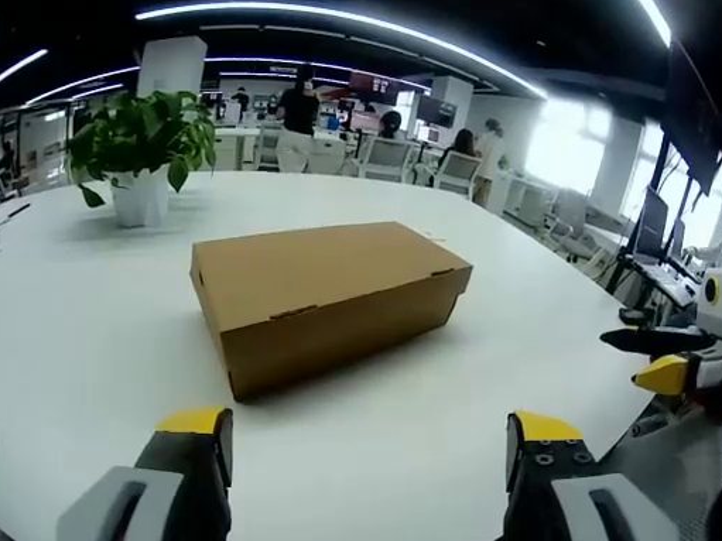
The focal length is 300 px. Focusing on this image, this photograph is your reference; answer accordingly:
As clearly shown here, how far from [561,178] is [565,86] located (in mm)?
1671

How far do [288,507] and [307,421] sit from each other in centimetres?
8.4

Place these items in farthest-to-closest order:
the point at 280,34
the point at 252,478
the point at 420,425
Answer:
the point at 280,34
the point at 420,425
the point at 252,478

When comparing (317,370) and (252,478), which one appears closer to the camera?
(252,478)

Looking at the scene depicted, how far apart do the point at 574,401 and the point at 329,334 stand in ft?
1.045

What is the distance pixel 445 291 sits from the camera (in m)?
0.348

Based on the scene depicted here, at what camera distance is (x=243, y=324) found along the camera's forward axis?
0.666 feet

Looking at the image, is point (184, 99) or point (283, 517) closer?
point (283, 517)

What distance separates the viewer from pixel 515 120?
441.9 cm

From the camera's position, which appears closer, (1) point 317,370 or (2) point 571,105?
(1) point 317,370

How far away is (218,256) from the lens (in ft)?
0.917

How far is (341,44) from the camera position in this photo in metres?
4.248

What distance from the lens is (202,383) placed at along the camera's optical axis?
245 millimetres

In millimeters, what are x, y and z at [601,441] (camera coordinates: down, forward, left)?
(201, 220, -282)

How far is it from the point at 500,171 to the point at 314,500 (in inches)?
163.11

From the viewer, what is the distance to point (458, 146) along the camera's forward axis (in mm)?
2871

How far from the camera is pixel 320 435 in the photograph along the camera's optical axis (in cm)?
22.5

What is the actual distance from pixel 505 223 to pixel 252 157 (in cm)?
298.3

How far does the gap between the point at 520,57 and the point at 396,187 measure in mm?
4369

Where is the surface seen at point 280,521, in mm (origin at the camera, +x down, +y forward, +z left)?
(177, 149, 59)

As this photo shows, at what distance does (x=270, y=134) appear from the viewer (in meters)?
2.705

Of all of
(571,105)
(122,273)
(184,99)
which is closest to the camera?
(122,273)

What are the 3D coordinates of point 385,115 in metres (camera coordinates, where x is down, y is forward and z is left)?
(-1.387, 2.397, -0.205)
